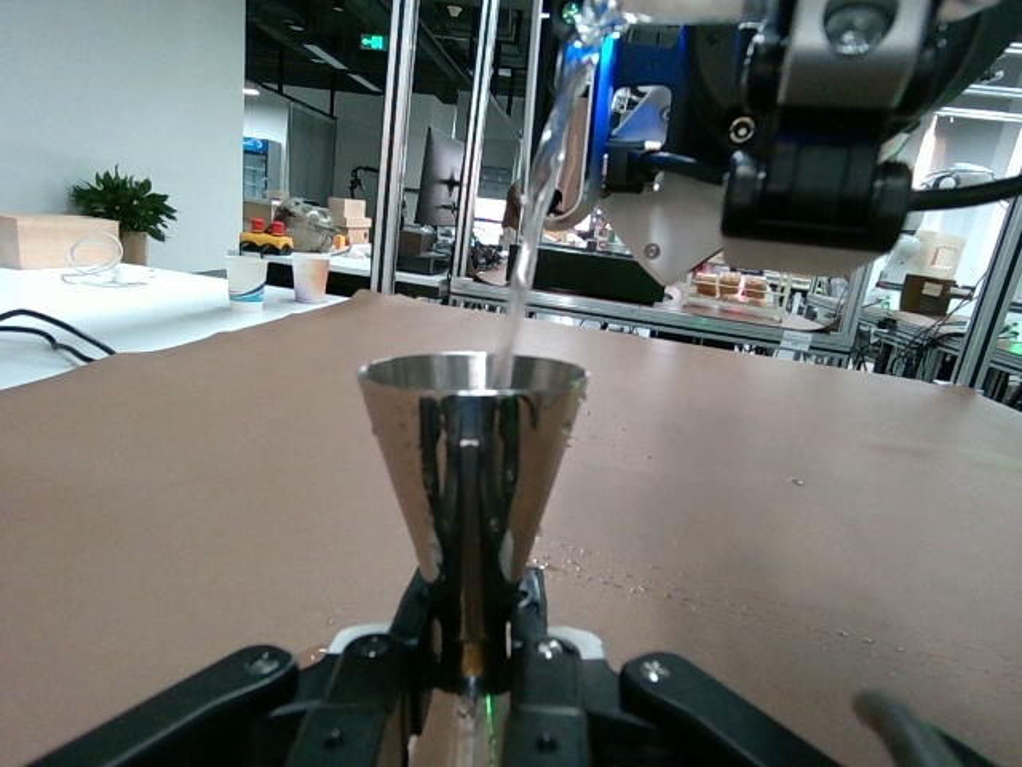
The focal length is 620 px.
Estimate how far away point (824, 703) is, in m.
0.277
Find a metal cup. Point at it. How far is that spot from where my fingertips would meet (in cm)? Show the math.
Where the fingertips would meet: at (477, 624), depth ≈ 16.4 cm
Metal cup: at (473, 451), depth ≈ 10.7 cm
Forward = object depth - fingertip depth = 10.7 - 16.4 = -5.7 cm
Right of the fingertips ≈ 0.3 cm
Down from the fingertips ≈ -5.2 cm
Straight-line distance = sqrt(forward^2 + right^2 + down^2) = sqrt((-5.7)^2 + 0.3^2 + (-5.2)^2) = 7.7 cm
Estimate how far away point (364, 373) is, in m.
0.117
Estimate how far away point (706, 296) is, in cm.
207.7
